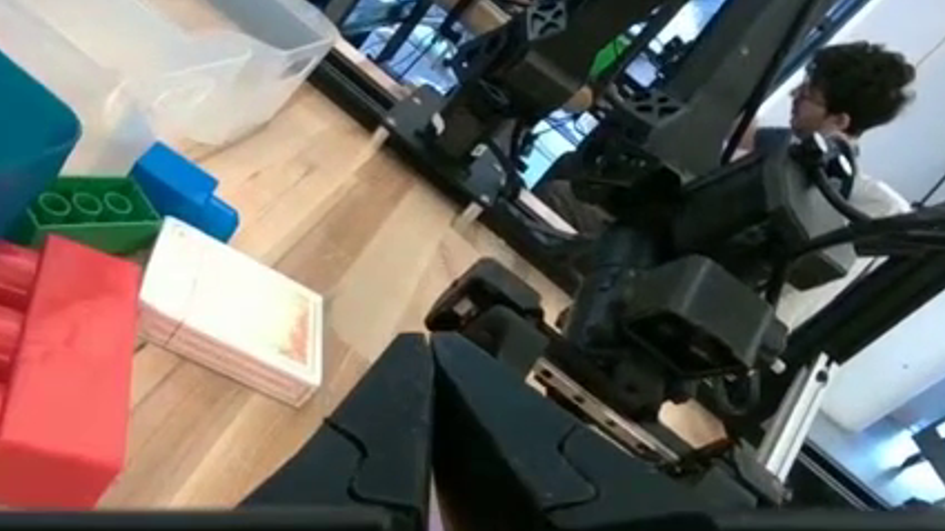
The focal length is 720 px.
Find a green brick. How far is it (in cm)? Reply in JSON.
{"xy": [94, 212], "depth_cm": 31.4}
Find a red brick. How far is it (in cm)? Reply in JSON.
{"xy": [45, 365], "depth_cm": 23.3}
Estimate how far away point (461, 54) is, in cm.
65.0
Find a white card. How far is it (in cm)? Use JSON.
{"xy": [234, 307], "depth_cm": 33.0}
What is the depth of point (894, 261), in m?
0.58
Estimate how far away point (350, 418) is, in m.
0.07
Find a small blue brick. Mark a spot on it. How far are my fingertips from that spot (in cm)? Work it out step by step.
Where the fingertips would meet: pixel (436, 368), depth: about 11.0 cm
Small blue brick: pixel (183, 189), depth: about 35.6 cm
Ahead = object depth - fingertip depth = 35.6 - 11.0 = 24.6 cm
Right of the fingertips: about -10.2 cm
Down from the fingertips: about -4.5 cm
Straight-line distance = sqrt(ahead^2 + right^2 + down^2) = sqrt(24.6^2 + (-10.2)^2 + (-4.5)^2) = 27.0 cm
